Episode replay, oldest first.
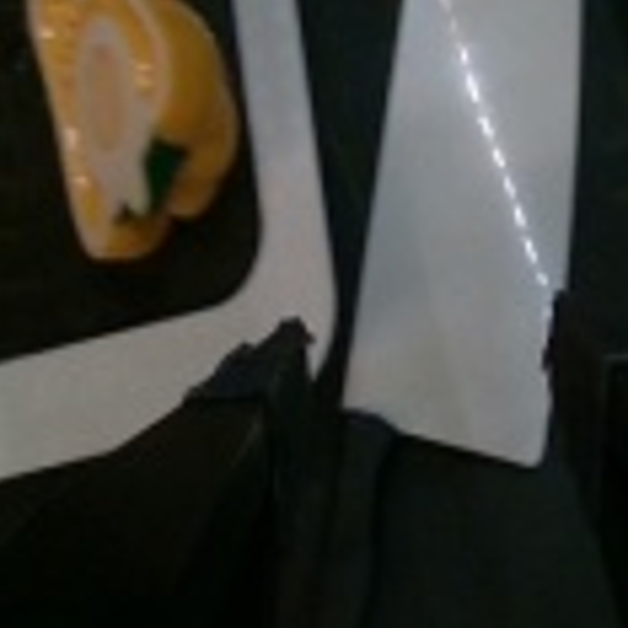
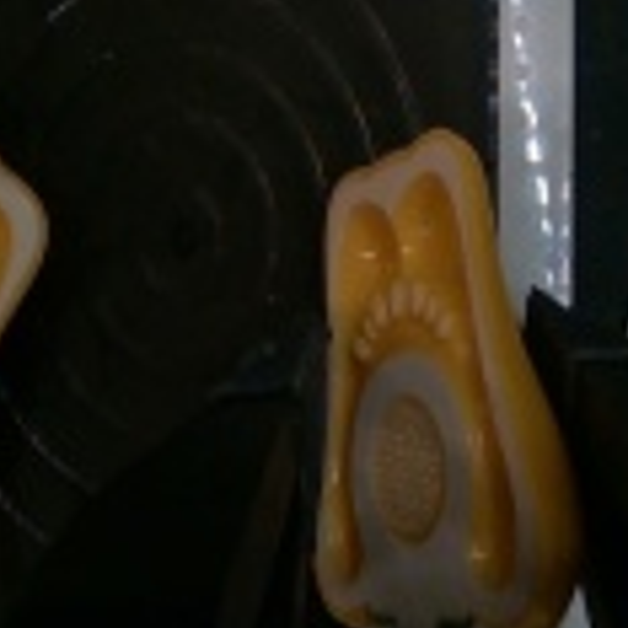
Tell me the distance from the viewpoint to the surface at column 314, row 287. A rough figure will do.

155 mm.

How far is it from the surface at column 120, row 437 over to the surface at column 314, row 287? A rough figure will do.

39 mm.

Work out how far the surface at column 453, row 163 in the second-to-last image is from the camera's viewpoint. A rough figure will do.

205 mm.

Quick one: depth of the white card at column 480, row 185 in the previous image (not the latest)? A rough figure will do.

204 mm.

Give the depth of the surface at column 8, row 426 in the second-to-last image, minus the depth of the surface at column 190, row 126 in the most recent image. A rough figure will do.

47 mm.

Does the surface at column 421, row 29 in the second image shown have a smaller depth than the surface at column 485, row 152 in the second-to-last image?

Yes.

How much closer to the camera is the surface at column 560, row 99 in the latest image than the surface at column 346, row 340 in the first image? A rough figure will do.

45 mm.

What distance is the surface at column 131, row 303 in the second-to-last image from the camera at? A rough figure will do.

204 mm.

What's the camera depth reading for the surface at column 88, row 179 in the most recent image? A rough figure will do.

153 mm.

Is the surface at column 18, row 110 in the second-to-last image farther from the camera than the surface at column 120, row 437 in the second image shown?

Yes.

